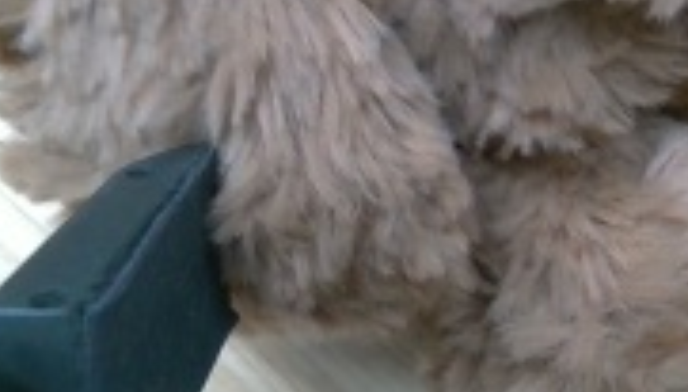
Operator: What depth would a depth sensor at the camera report for the limb seen at (328, 173)?
A: 4.4 cm B: 9.6 cm
Robot: B
Operator: What's the depth of the spot at pixel (20, 108) in this frame?
A: 5.4 cm B: 1.6 cm C: 2.9 cm D: 10.1 cm
Robot: D
Operator: The limb seen at (328, 173) and the spot at pixel (47, 85): distance?
A: 3.6 cm B: 1.0 cm C: 1.9 cm D: 0.5 cm
Robot: A
Operator: Report the depth value at the spot at pixel (131, 62).
A: 4.9 cm B: 9.9 cm
Robot: B
Operator: Along the viewing direction, how far away is the spot at pixel (564, 390)?
A: 28.4 cm B: 17.0 cm C: 47.5 cm D: 10.2 cm
Robot: D
Operator: How far from the camera would you say the spot at pixel (47, 85) is?
A: 34.4 cm B: 5.7 cm C: 18.9 cm D: 10.4 cm
Robot: D
